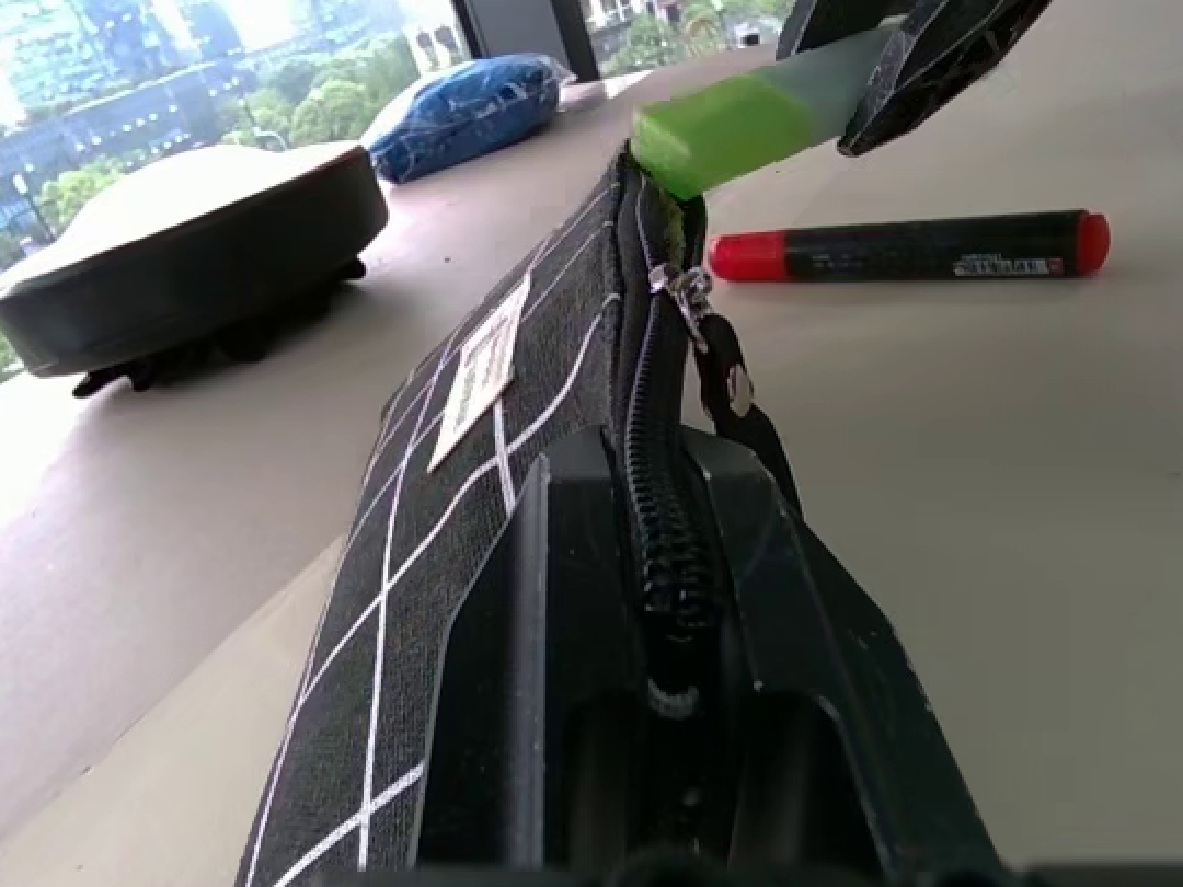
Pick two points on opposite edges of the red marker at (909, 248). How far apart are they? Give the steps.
Physical span ≈ 1.7 cm
Edges: (908, 221), (911, 280)
Apparent span = √((911 - 908)² + (280 - 221)²) = 59 px
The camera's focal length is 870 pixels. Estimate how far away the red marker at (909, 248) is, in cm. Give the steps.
Distance = focal length · physical span / apparent span = 870 · 1.7 / 59 = 25.1 cm
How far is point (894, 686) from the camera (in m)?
0.06
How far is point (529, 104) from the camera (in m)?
0.62
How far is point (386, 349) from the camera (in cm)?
36.3
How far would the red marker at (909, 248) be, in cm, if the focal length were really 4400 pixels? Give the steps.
Distance = focal length · physical span / apparent span = 4400 · 1.7 / 59 = 126.8 cm
